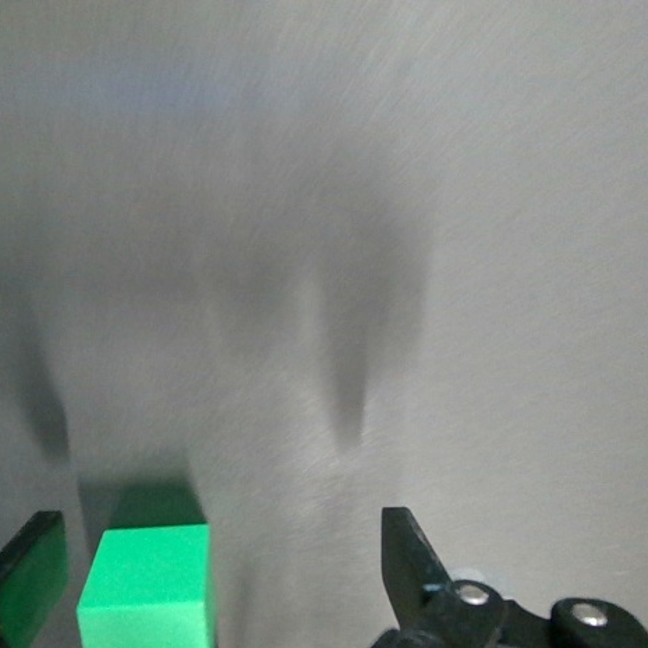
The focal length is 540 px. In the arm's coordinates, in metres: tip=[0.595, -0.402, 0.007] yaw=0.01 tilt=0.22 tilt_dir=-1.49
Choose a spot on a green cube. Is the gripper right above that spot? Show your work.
Green cube: at (145, 605)
Spot straight below the gripper: (226, 520)
Offset right in the image ≈ -0.019 m
Offset up in the image ≈ 0.002 m
Image right, in the arm's axes = (cos(yaw), sin(yaw)) = (cos(0.01), sin(0.01)) = (1.000, 0.010)
Image up, in the arm's axes = (-sin(yaw), cos(yaw)) = (-0.010, 1.000)
Move = offset right * image right + offset up * image up = -0.019 * (1.000, 0.010) + 0.002 * (-0.010, 1.000) = (-0.019, 0.002) m
Goal = tip + move = (0.595, -0.402) + (-0.019, 0.002) = (0.576, -0.400) m
Distance to move = sqrt((-0.019)^2 + 0.002^2) = 0.019 m
Lined up (within 0.02 m)? 0.019 < 0.02, so yes
